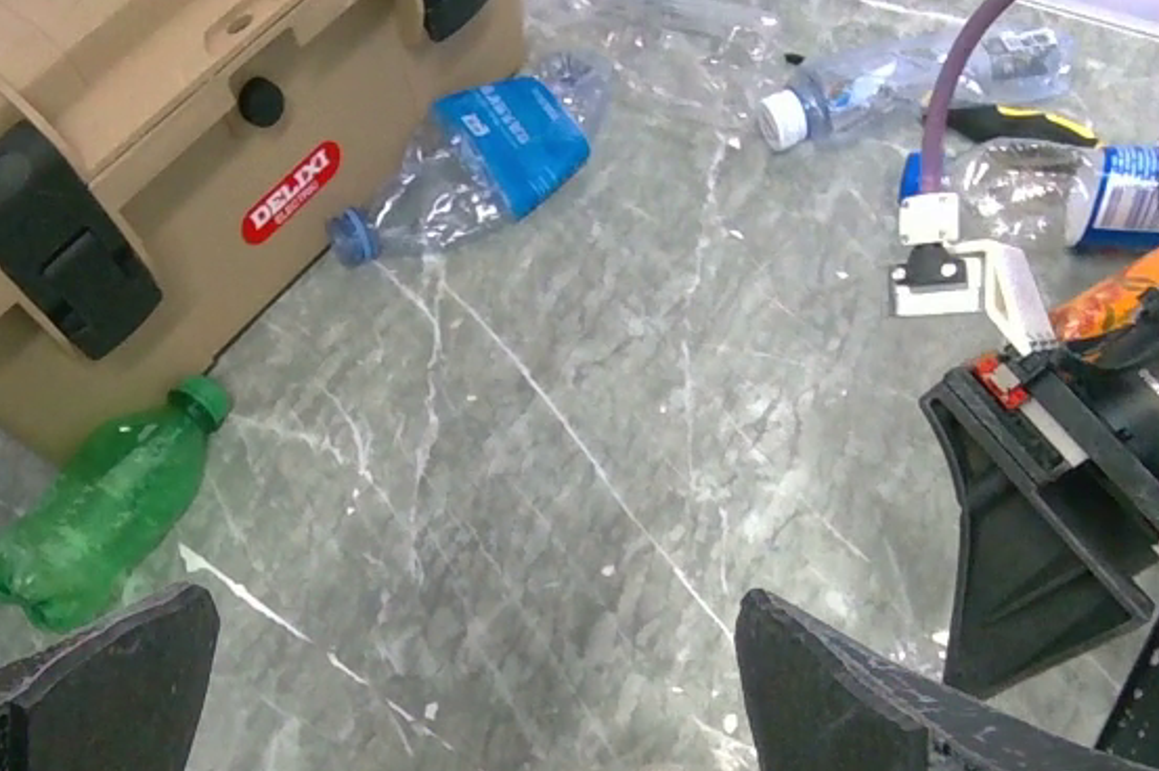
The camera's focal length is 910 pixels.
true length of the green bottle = 157 mm
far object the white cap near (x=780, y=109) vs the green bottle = the white cap
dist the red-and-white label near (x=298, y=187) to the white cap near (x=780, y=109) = 287 mm
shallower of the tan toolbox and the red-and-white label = the tan toolbox
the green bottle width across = 62 mm
